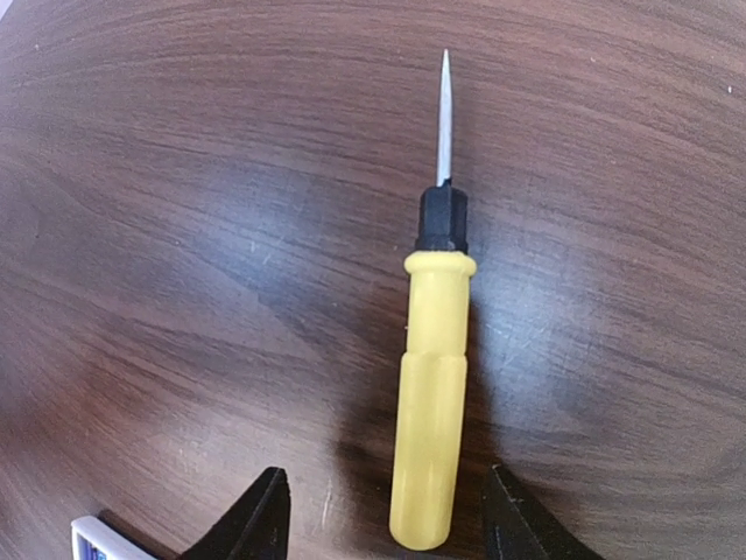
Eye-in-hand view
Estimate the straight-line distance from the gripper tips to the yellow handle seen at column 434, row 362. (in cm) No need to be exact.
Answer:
Roughly 4 cm.
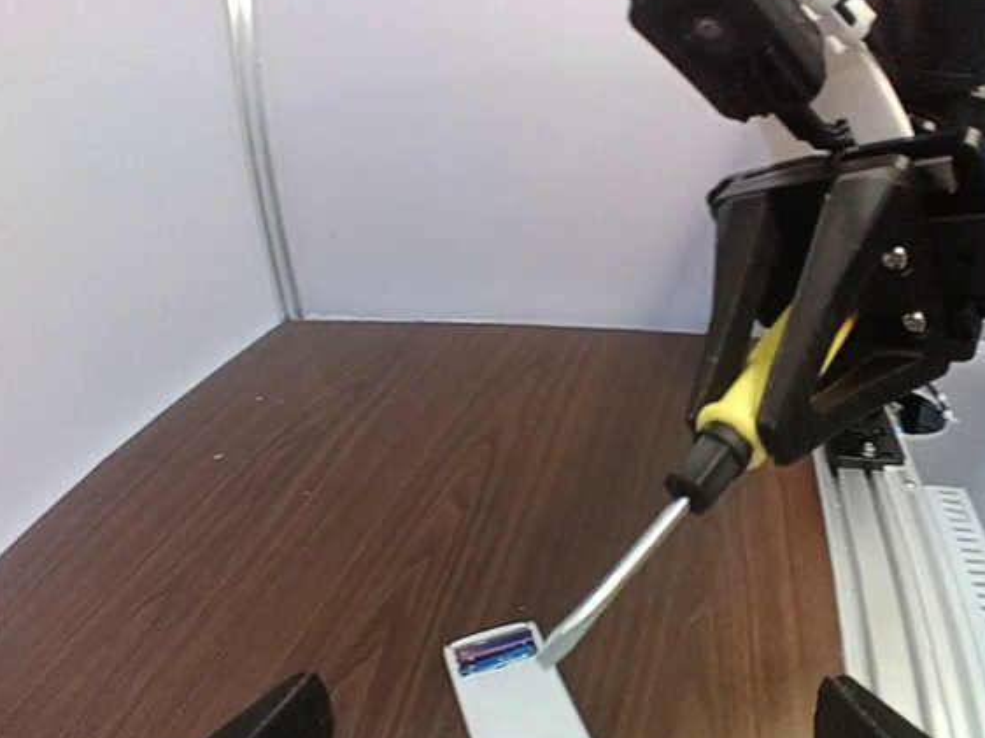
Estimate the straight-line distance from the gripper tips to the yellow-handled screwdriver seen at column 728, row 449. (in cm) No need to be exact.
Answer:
Roughly 7 cm.
